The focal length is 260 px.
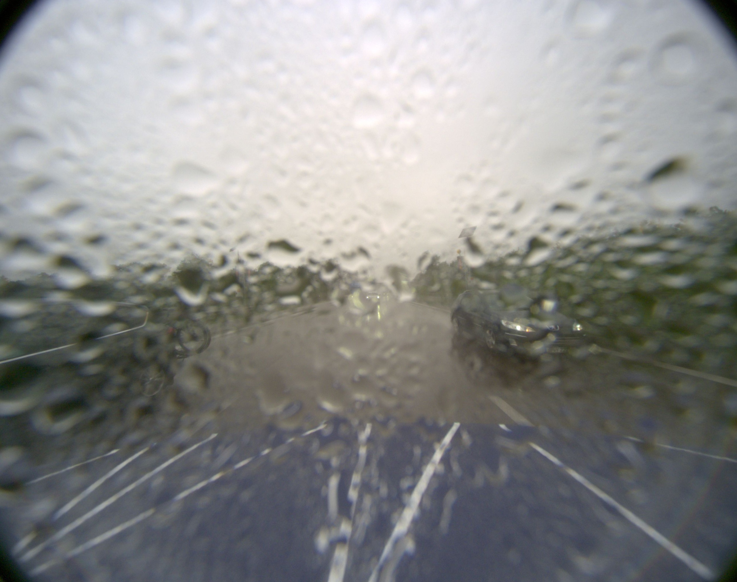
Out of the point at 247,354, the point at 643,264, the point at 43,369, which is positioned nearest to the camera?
the point at 43,369

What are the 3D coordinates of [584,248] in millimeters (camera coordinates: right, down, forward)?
(27769, -5914, 33555)

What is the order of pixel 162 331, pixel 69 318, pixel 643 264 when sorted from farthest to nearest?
pixel 643 264, pixel 162 331, pixel 69 318

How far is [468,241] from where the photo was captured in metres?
20.7

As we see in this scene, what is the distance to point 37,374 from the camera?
260 centimetres

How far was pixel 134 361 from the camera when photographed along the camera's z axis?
3.65 m

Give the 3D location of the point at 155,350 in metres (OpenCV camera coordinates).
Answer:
(-3.26, 0.86, 3.94)

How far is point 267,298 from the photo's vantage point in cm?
3715

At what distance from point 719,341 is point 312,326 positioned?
12120 millimetres

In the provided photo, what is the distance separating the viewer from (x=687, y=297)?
5.69m

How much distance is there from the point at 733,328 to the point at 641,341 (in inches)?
66.5

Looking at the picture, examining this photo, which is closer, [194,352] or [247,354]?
[194,352]

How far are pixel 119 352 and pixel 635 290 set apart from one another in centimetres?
1086

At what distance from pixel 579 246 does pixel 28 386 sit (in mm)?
46415

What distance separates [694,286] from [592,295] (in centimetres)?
286

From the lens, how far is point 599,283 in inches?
315

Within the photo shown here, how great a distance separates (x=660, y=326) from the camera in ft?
19.9

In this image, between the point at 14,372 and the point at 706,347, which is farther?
the point at 706,347

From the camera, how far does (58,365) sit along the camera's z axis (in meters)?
2.77

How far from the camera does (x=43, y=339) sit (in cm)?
295

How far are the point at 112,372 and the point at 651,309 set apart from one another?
10625 mm

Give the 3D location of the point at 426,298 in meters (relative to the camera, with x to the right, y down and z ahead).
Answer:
(6.95, 0.59, 31.63)

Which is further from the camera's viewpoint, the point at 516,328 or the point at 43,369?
the point at 516,328
